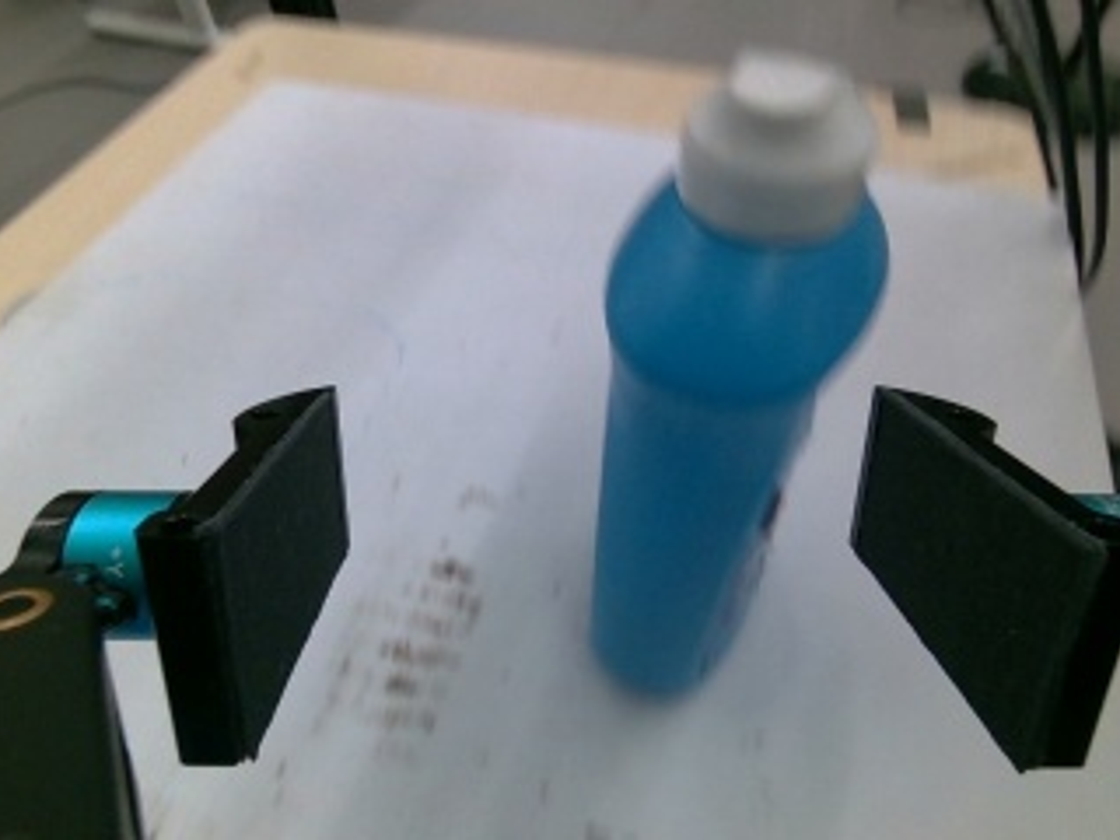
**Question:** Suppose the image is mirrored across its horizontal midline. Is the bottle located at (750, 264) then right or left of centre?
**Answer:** right

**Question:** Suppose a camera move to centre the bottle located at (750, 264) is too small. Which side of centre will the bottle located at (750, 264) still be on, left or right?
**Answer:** right

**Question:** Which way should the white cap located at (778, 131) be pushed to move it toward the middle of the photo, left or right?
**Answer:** left

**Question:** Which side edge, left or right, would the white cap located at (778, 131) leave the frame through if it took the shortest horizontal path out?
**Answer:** right

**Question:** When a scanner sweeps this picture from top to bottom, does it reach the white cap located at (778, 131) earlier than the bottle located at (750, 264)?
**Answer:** yes

